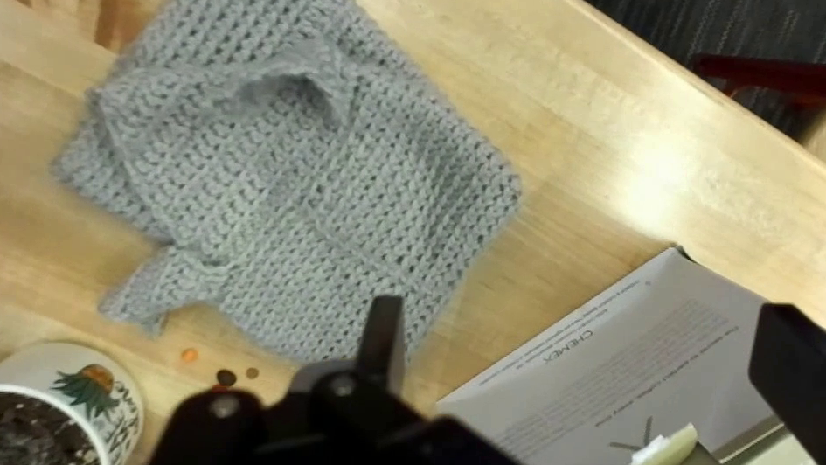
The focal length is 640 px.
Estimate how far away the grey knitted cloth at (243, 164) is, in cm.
28.5
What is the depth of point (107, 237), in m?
0.312
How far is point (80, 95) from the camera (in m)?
0.295
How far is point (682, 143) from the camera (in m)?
0.337
